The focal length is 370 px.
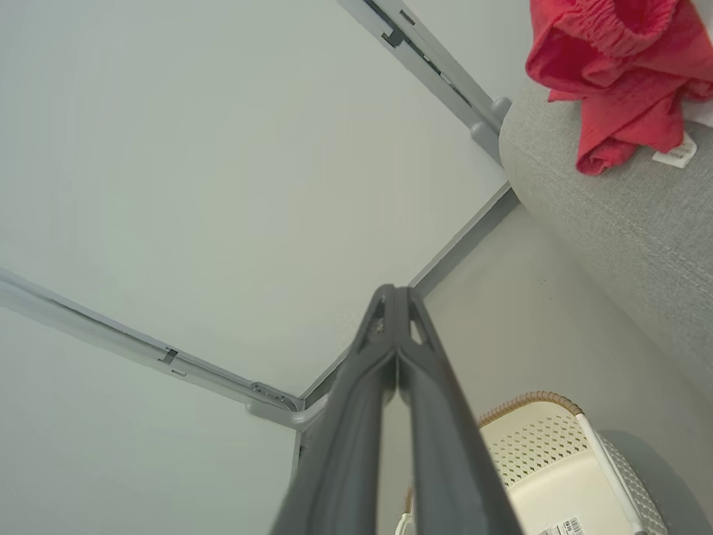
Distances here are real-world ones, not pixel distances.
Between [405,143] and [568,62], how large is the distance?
2.053ft

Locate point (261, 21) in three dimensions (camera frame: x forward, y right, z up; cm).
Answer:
(69.1, -17.9, 46.5)

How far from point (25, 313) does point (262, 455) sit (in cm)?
66.8

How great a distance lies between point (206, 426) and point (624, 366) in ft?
2.97

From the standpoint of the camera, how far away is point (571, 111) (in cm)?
32.6

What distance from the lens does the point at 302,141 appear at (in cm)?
80.3

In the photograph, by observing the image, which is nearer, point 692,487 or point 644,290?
point 644,290

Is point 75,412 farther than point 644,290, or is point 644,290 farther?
point 75,412

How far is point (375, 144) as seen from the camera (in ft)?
2.65

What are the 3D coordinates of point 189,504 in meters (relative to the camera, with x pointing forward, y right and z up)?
(0.779, -0.351, -0.501)

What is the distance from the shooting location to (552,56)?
0.20 metres

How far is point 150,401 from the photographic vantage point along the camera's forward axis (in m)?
0.88

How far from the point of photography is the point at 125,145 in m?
0.80

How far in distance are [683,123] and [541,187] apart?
15.7 cm

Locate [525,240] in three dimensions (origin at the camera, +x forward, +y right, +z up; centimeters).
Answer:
(80.0, 38.4, 6.1)

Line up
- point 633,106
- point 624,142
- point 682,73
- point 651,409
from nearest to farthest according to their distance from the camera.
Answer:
point 682,73 < point 633,106 < point 624,142 < point 651,409

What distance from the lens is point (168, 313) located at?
1018 millimetres

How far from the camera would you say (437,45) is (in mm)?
709

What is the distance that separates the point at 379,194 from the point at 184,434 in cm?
72.9

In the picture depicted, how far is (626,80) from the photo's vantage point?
8.21 inches

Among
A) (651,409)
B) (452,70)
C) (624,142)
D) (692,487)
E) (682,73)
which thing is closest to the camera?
(682,73)

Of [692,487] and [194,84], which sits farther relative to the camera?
[194,84]

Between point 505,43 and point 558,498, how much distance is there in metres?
0.80
